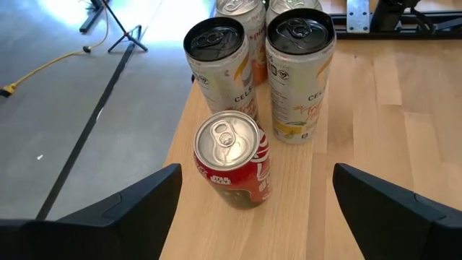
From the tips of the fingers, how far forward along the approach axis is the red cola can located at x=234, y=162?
62 mm
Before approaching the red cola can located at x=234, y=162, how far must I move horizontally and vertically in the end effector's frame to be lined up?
left by 9 mm, down by 26 mm
